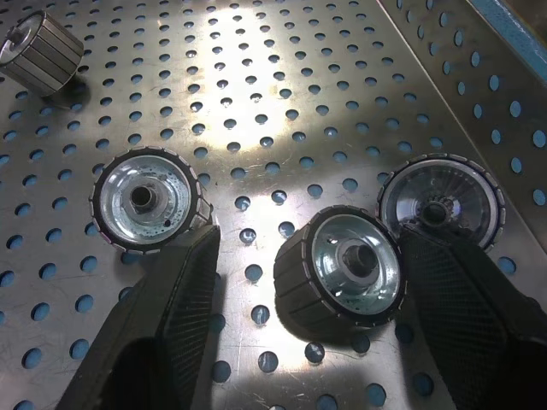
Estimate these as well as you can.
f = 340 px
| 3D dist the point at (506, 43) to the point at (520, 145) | 3.9 cm |
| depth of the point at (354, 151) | 14.5 cm |
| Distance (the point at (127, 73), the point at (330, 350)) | 16.9 cm |
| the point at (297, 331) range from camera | 10.6 cm |
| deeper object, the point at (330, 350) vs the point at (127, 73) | The point at (127, 73) |
